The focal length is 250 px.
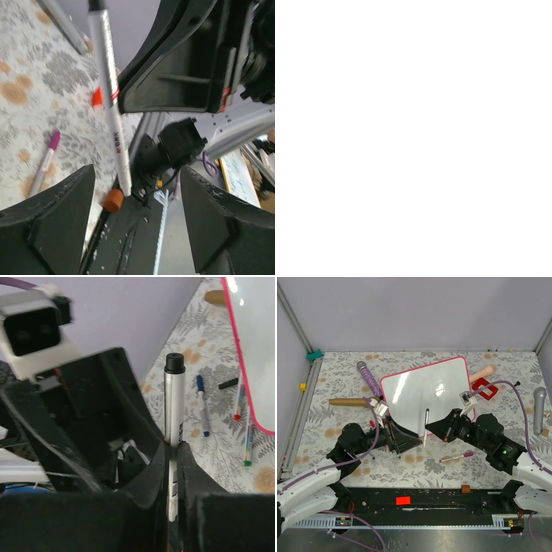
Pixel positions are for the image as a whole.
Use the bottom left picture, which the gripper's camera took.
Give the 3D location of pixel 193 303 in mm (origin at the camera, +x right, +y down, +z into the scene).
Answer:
(150, -298, 652)

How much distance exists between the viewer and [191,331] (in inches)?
24.17

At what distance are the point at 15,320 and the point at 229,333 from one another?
0.420 m

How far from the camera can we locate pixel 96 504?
34 millimetres

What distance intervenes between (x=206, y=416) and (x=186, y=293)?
1.572 ft

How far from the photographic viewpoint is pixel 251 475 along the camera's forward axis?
0.348m

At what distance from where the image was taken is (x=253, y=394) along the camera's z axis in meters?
0.317

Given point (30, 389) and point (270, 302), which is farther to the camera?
point (270, 302)

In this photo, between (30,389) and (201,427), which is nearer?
(30,389)

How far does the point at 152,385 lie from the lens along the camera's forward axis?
0.673m

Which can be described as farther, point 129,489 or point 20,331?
point 20,331

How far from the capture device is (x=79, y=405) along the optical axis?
0.214 m

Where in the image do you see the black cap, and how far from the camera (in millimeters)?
[174,363], 113 millimeters

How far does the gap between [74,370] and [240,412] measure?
0.297 meters

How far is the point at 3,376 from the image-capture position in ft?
0.883

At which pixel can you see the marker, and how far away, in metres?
(174,406), 0.122 metres

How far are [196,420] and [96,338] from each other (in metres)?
0.395

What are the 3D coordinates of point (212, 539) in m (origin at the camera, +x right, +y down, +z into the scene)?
(0.009, 0.016, 0.029)

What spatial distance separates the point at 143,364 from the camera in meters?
0.784
